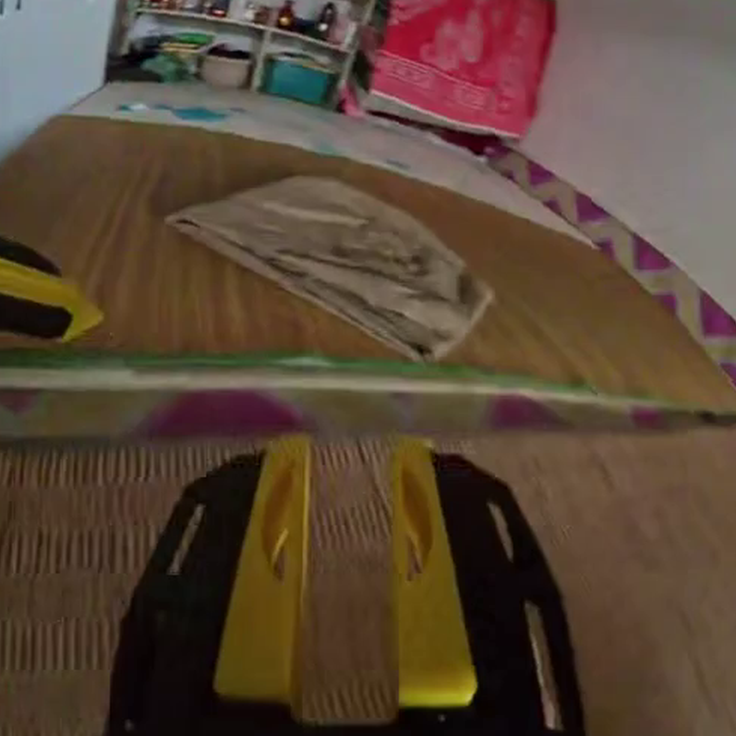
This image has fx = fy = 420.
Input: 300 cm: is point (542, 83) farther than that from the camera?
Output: no
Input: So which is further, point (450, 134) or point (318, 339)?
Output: point (450, 134)
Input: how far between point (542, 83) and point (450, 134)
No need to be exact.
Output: 60 cm
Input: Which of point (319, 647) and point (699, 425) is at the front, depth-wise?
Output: point (319, 647)
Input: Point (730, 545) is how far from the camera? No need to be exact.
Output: 50 cm
